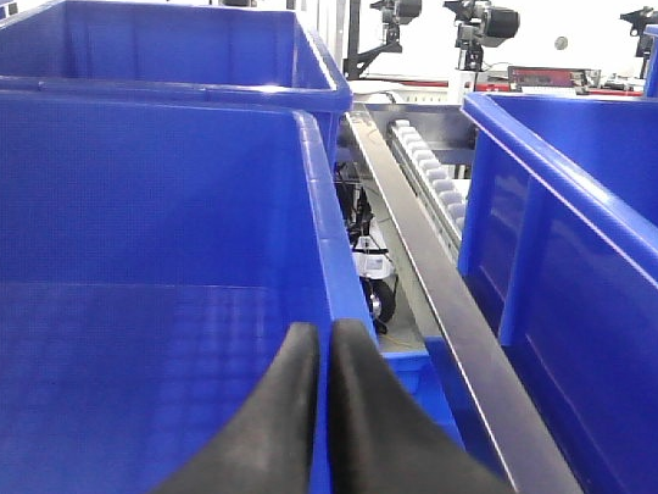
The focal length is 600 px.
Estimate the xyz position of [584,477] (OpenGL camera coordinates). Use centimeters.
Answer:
(15.3, -13.7, -37.2)

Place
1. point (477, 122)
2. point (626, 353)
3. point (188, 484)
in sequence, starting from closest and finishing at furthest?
point (188, 484) < point (626, 353) < point (477, 122)

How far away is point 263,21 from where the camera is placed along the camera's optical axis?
0.867 metres

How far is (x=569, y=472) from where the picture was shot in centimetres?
31.4

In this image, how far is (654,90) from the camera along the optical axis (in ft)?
3.302

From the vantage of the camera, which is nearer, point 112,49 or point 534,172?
point 534,172

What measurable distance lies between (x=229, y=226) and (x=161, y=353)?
0.366 ft

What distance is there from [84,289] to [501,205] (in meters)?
0.340

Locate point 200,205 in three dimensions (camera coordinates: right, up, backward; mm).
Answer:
(-101, 33, -472)

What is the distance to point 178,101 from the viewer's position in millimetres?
442

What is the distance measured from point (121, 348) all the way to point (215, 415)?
9.8cm

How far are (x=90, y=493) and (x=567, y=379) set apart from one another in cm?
28.8

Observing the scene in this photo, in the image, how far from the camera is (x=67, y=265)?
487 mm

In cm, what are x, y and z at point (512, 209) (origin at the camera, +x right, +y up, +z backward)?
(13.8, 2.9, -45.4)

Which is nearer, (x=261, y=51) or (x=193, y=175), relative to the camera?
(x=193, y=175)

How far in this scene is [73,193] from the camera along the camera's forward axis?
45.8cm

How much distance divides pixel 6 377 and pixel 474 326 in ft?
1.027

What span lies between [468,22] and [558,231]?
4.972 ft

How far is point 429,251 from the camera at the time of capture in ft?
1.683

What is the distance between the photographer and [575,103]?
513 millimetres

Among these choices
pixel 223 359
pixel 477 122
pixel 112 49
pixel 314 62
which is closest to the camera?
pixel 223 359

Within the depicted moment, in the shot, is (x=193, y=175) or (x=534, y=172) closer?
(x=534, y=172)

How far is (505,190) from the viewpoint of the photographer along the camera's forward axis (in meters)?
0.463
